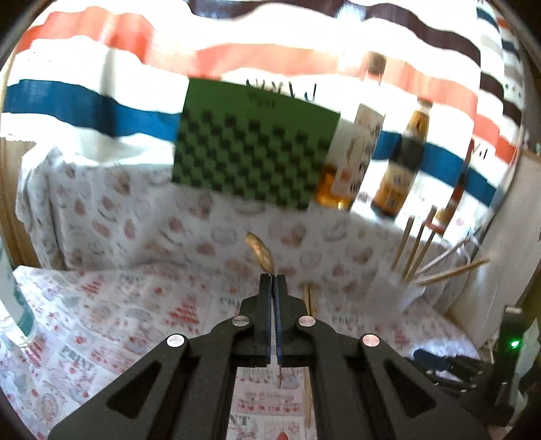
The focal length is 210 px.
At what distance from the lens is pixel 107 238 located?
28.2 centimetres

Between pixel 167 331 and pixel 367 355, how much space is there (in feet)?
0.761

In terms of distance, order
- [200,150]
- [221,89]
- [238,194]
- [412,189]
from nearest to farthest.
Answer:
[221,89]
[200,150]
[238,194]
[412,189]

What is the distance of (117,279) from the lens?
0.854ft

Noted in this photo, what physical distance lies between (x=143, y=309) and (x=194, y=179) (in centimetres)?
17.9

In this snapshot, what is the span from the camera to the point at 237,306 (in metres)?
0.276

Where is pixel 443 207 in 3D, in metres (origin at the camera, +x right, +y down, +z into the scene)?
(0.331, -0.036, 0.291)

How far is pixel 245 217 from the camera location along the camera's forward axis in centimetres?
27.3

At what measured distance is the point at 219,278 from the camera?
1.036 ft

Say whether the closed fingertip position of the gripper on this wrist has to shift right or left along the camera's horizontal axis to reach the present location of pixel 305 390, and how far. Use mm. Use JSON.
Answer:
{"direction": "right", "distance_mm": 42}

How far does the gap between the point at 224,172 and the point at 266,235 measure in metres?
0.106

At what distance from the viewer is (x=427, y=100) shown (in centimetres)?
23.9

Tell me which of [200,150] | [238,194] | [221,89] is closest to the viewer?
[221,89]

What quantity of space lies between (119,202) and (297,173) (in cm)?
26.4

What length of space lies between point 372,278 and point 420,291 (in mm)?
107

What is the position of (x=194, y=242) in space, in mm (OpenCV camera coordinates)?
(-108, 23, 286)

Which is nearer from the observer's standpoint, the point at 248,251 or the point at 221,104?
the point at 221,104

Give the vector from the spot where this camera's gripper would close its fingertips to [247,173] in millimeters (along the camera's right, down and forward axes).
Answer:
(-25, -95, 100)

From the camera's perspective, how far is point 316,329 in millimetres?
69

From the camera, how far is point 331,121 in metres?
0.202

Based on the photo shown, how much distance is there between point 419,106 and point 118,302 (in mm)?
577

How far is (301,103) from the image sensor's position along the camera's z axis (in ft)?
0.629

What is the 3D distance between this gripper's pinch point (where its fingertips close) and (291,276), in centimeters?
20.7

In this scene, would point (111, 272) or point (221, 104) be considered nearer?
point (221, 104)

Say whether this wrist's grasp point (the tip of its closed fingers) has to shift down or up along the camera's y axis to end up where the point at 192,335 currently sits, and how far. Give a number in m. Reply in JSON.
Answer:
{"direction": "down", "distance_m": 0.096}

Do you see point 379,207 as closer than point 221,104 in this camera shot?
No

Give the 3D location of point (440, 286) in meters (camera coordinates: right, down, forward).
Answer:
(0.428, 0.150, 0.372)
